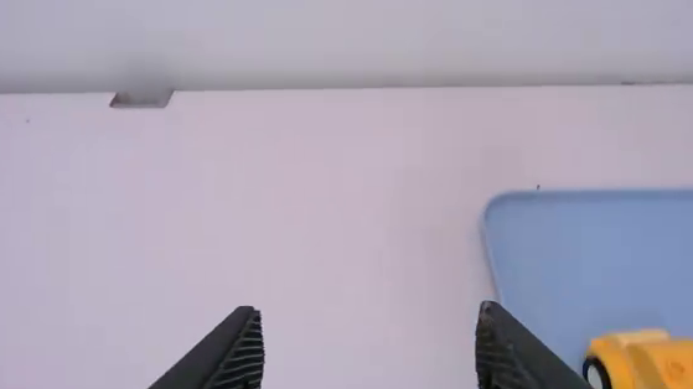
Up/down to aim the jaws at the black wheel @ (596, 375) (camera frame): down
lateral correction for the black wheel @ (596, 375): right: 14 cm
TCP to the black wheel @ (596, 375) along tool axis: 14 cm
